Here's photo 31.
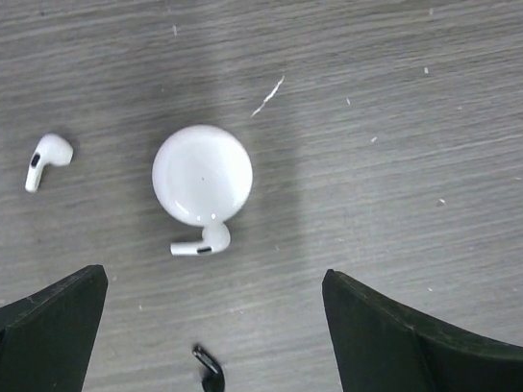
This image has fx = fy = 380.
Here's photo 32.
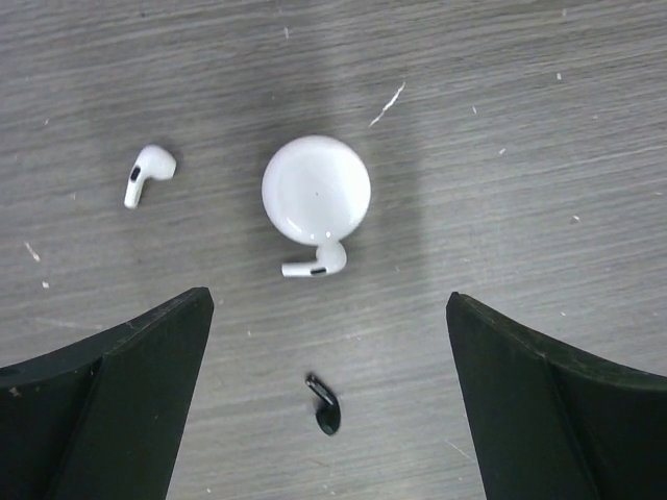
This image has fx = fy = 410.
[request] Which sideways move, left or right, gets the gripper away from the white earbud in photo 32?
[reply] right
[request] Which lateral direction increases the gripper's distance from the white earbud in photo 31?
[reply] right
